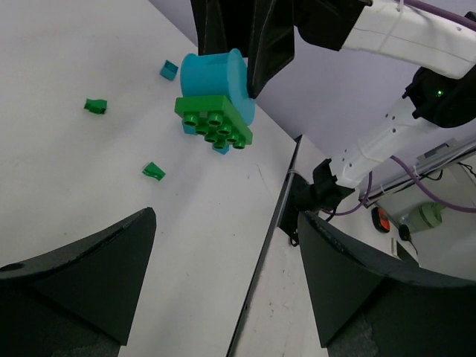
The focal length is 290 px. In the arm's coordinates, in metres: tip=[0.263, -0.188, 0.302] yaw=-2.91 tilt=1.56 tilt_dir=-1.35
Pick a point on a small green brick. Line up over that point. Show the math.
Small green brick: at (151, 170)
Spot straight below the gripper: (86, 322)
Error right in the image: about 0.024 m
Error up in the image: about 0.234 m
Image right, in the arm's axes = (cos(yaw), sin(yaw)) = (cos(-2.91), sin(-2.91)) = (-0.973, -0.230)
Image up, in the arm's axes = (-sin(yaw), cos(yaw)) = (0.230, -0.973)
Move = error right * image right + error up * image up = 0.024 * (-0.973, -0.230) + 0.234 * (0.230, -0.973) = (0.030, -0.233) m
New position = tip + move = (0.263, -0.188) + (0.030, -0.233) = (0.293, -0.421) m
Length of the move = sqrt(0.030^2 + (-0.233)^2) = 0.235 m
Lined up already (within 0.02 m)? 0.235 >= 0.02, so no
